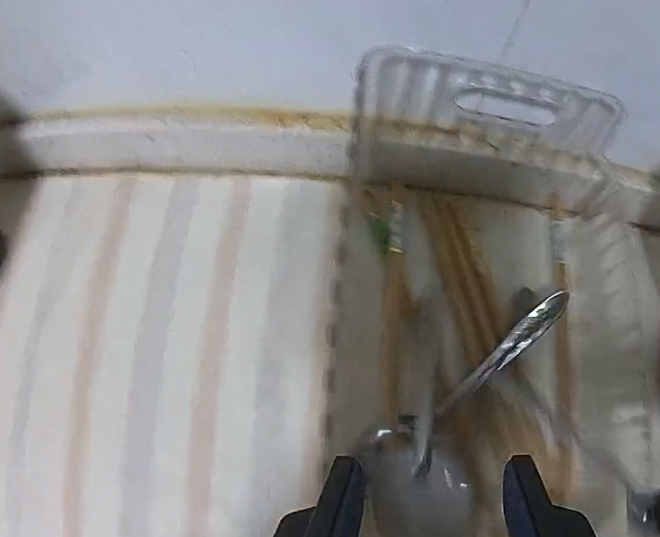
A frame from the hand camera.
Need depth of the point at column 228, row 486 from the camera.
around 23.8 centimeters

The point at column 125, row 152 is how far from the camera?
around 30.0 centimeters

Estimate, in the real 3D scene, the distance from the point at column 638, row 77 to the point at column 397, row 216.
around 16.3 centimeters

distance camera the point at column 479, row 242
around 29.3 centimeters

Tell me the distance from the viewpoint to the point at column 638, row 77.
around 20.3 centimeters

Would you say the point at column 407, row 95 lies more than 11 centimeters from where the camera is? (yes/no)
yes

